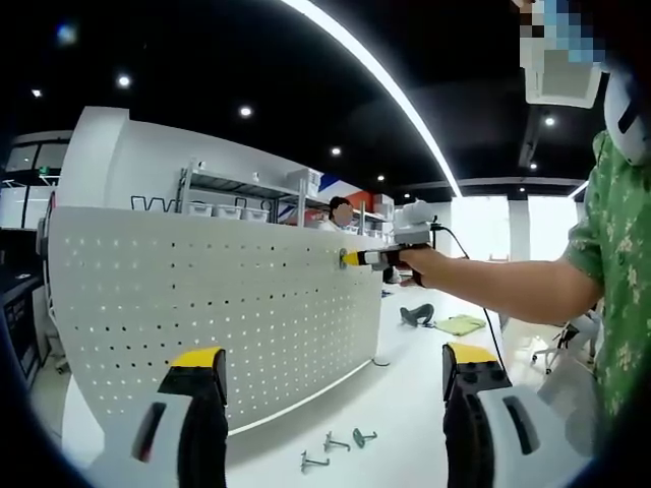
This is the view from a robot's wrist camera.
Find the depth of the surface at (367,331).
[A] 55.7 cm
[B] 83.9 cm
[A]
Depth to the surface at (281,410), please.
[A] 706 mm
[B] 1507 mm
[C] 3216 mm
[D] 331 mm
[D]
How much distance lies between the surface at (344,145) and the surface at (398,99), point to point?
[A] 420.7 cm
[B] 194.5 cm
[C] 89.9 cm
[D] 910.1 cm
[B]
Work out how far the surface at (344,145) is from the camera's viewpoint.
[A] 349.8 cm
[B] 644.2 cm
[A]
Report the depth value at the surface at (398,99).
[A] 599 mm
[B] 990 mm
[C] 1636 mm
[C]
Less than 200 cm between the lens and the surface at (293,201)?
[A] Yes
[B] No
[B]
